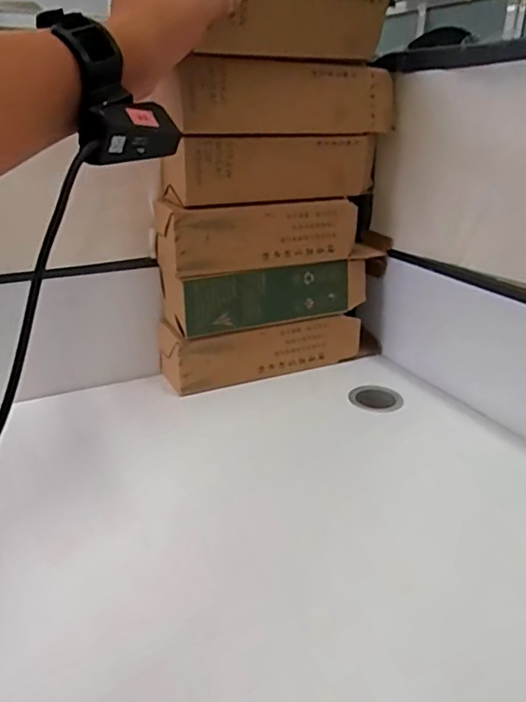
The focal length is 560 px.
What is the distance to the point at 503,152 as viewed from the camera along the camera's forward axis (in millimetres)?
522

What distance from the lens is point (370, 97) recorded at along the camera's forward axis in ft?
1.943

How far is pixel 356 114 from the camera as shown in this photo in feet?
1.937

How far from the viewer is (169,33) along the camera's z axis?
1.289 ft

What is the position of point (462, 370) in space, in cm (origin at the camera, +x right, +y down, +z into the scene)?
(25.9, 2.6, 73.0)

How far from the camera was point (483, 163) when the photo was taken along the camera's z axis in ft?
1.793

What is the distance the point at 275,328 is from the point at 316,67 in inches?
10.56

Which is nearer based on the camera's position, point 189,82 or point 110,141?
point 110,141

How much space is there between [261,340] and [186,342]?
3.52 inches

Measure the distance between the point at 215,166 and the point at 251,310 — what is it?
0.153 m

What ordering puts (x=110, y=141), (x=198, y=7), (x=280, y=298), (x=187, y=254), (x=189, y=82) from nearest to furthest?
(x=110, y=141)
(x=198, y=7)
(x=189, y=82)
(x=187, y=254)
(x=280, y=298)

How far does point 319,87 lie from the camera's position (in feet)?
1.832

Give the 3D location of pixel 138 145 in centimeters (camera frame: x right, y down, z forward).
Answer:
(-7.9, -13.1, 36.0)

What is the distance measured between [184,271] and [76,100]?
23.7cm

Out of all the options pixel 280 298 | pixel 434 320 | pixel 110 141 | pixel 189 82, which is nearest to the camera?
pixel 110 141

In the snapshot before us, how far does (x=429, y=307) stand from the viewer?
0.706 m

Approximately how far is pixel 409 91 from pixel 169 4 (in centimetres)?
31.5

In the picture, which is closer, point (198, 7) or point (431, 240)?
point (198, 7)

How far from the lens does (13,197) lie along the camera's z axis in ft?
1.799

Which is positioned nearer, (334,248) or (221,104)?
(221,104)

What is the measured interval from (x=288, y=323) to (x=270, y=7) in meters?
0.310

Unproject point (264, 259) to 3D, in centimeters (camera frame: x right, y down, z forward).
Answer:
(0.2, -9.8, 60.2)

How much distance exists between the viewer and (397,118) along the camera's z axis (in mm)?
632
